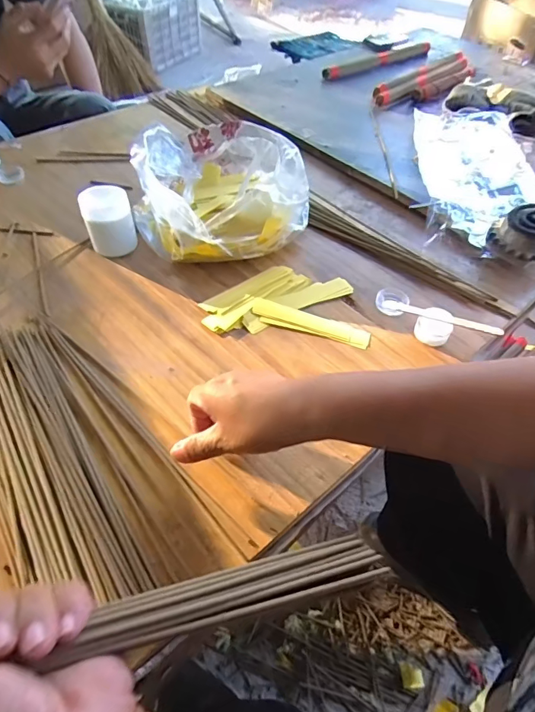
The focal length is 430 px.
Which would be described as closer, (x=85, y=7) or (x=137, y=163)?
(x=137, y=163)

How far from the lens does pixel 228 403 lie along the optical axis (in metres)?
0.313

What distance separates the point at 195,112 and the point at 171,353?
587mm

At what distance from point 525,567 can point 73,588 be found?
13.88 inches

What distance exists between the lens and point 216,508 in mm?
348

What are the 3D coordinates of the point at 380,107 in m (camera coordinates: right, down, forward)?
(0.210, -0.461, 0.806)

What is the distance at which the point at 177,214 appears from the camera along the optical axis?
50.5cm

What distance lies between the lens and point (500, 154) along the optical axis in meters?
0.676

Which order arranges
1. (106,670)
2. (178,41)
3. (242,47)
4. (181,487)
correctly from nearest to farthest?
(106,670), (181,487), (178,41), (242,47)

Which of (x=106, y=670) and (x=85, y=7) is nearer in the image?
(x=106, y=670)

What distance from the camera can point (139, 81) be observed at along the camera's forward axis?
6.116 feet

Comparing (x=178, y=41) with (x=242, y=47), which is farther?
(x=242, y=47)

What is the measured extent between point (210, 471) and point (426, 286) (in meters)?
0.338

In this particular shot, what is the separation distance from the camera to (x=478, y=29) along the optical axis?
189.0 cm

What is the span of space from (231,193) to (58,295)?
0.275m

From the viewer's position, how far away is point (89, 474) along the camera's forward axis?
0.361 meters

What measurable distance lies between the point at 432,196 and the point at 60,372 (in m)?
0.503

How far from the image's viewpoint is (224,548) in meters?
0.327

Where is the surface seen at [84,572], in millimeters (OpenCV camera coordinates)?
(-130, 154, 309)

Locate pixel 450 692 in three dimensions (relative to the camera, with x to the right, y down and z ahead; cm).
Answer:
(26.3, 48.3, 61.1)

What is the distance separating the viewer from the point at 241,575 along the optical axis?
23.4 cm

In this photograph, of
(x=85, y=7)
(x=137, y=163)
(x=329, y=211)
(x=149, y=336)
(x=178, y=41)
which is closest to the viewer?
(x=149, y=336)

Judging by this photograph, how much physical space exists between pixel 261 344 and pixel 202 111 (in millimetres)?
586
